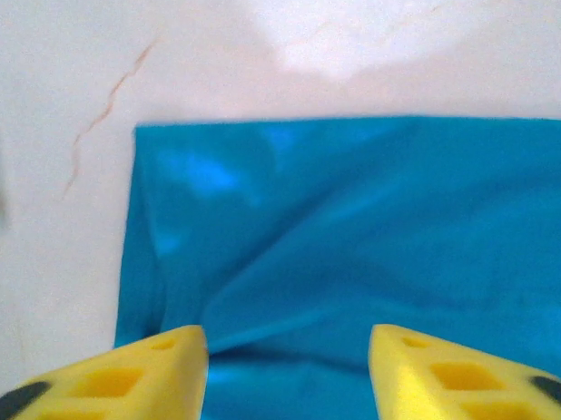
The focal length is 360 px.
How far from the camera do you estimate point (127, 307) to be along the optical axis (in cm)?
20.1

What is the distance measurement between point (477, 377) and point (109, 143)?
19.5cm

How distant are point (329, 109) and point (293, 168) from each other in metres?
0.037

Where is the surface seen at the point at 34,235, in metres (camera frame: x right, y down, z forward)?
(-0.139, 0.014, 0.200)

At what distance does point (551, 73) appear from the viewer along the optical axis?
0.613 ft

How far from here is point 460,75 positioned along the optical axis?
0.617 ft

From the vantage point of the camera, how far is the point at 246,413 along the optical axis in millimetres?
203

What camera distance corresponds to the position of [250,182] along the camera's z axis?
19.3 centimetres

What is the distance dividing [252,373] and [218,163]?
0.120 meters

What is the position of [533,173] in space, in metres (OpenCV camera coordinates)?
(0.135, -0.019, 0.188)

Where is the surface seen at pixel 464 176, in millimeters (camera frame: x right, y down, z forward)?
(98, -18, 190)

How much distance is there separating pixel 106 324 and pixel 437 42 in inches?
9.44

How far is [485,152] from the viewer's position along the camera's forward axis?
0.189 m

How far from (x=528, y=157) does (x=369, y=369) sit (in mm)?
145

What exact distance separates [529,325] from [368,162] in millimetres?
127

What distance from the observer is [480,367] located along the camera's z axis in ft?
0.224

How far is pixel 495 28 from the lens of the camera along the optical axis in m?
0.186

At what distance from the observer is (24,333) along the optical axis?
205 mm
